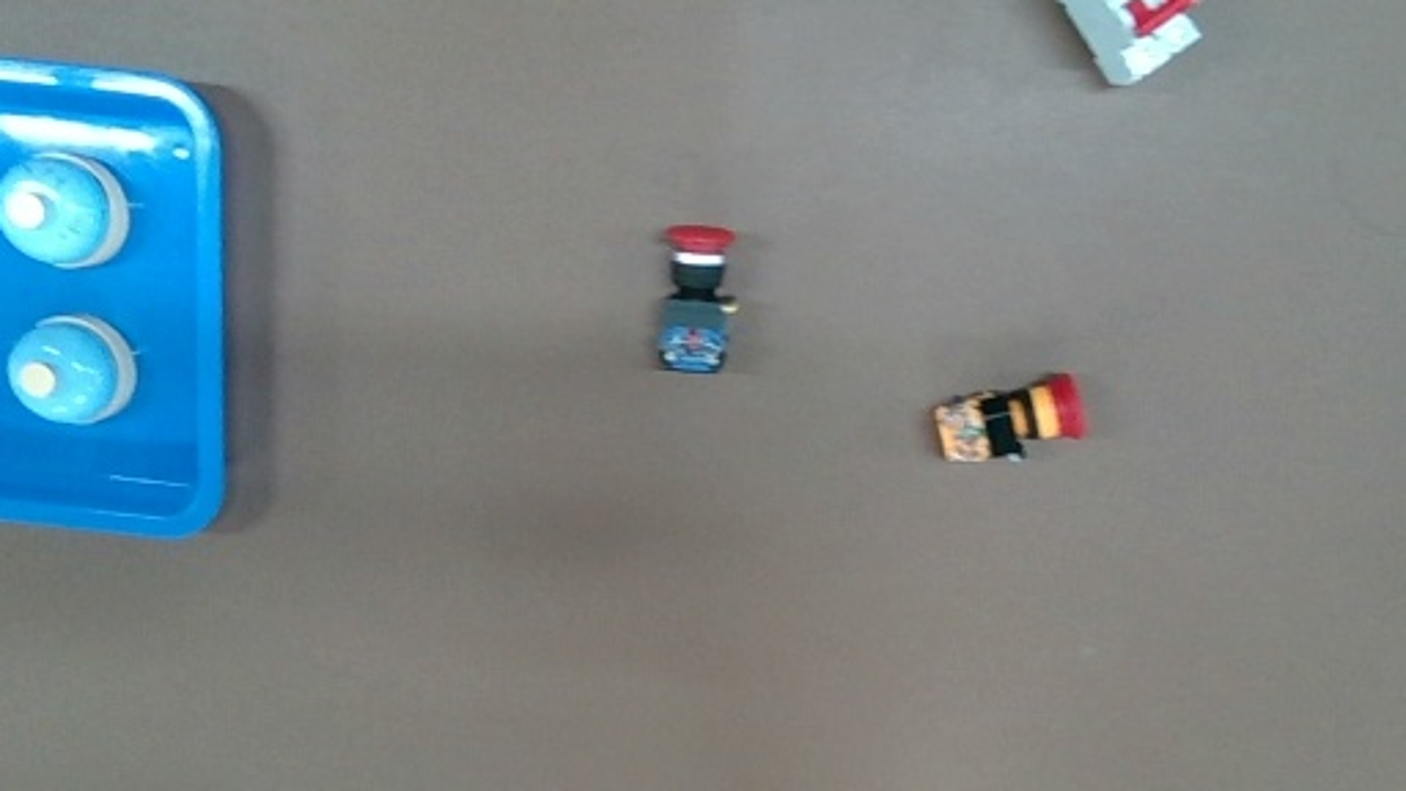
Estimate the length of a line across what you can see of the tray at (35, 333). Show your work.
Physical size ≈ 26.0 cm
Edge pixels: (35, 64), (35, 520)
Apparent size = 520 - 64 = 456 px
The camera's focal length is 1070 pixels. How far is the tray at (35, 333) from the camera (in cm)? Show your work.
Depth = focal length · physical size / apparent size = 1070 · 26.0 / 456 = 61.0 cm
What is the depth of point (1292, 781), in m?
0.65
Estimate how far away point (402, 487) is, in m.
0.64
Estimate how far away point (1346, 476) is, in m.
0.61
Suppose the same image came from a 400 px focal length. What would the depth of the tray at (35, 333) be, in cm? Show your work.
Depth = focal length · physical size / apparent size = 400 · 26.0 / 456 = 22.8 cm
